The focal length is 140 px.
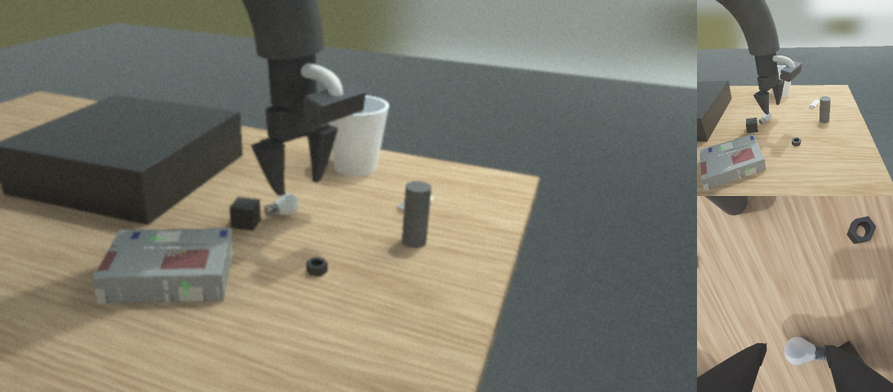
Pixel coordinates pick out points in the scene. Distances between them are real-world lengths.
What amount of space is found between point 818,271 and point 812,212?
53 millimetres

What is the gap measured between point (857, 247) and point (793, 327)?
10.1 cm

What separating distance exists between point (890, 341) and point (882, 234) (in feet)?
0.356

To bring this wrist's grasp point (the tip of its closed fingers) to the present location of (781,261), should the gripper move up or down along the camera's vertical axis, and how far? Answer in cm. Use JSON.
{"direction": "up", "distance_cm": 7.3}

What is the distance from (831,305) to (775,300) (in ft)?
0.190

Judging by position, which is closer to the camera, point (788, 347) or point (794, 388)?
point (788, 347)

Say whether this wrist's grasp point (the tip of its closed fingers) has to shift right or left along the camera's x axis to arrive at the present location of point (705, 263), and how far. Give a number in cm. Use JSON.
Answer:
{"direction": "left", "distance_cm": 9.0}

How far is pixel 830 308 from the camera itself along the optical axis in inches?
5.66

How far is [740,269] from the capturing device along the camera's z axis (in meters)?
0.140

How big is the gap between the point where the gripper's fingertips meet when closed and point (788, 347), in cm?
2.5

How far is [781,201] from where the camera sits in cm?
12.9

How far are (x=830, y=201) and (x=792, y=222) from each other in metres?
0.039

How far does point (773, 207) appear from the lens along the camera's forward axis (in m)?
0.130

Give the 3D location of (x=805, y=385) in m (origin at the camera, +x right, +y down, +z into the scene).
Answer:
(0.012, 0.104, 0.159)

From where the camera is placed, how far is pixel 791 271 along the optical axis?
13.9cm

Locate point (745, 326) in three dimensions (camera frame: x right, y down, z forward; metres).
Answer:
(-0.053, 0.035, 0.150)

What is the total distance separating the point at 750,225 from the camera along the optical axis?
13.3 cm

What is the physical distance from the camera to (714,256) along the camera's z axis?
0.139 meters

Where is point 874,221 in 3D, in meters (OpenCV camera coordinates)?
(0.073, -0.067, 0.129)

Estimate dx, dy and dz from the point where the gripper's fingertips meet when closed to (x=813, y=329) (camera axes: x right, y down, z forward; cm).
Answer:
(1.9, -0.3, 4.0)

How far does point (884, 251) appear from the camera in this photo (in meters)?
0.133

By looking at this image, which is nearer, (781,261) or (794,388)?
(781,261)

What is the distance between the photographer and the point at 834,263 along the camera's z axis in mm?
136

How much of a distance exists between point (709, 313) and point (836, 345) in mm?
139
